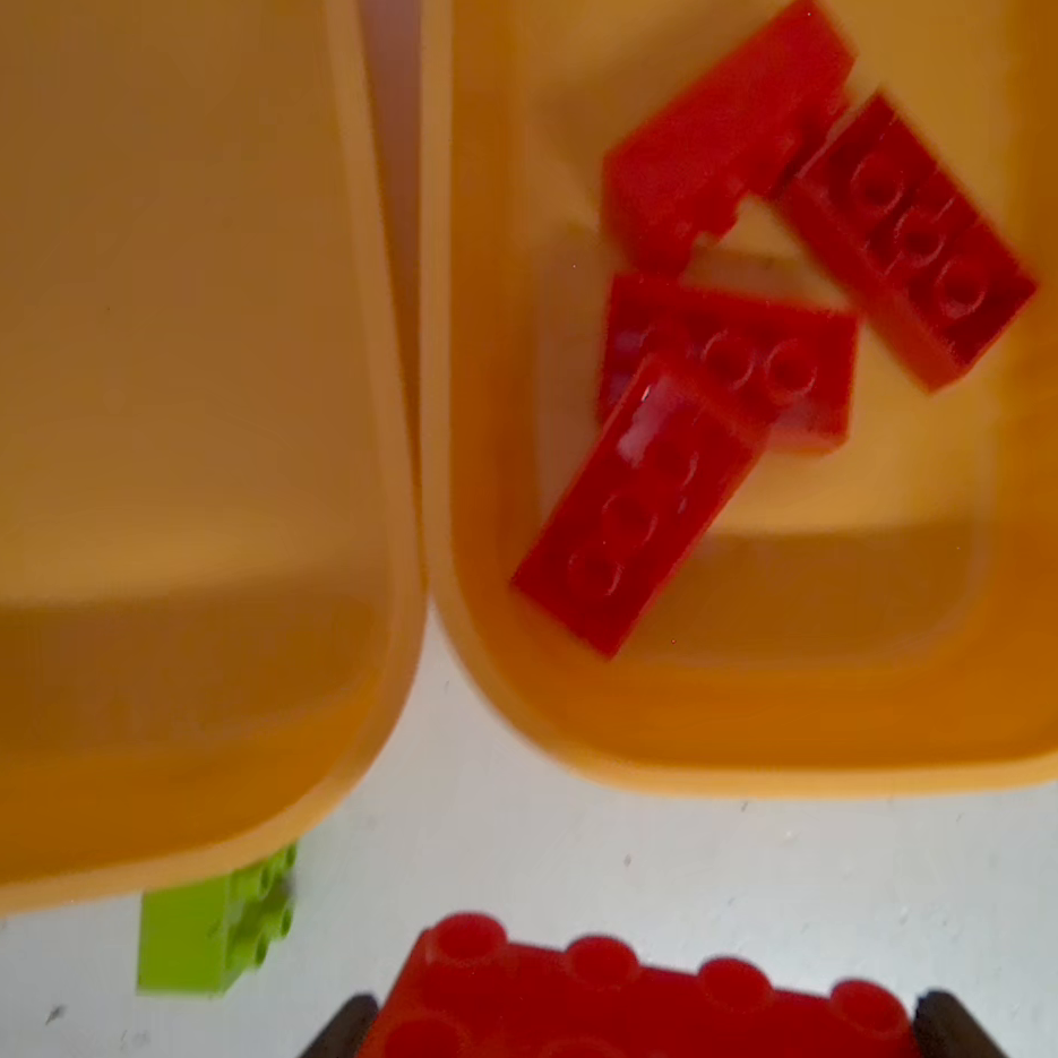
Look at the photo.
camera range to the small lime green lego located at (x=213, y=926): 174mm
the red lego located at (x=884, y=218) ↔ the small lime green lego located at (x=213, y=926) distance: 228mm
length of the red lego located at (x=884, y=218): 63mm
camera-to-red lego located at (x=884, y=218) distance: 194mm
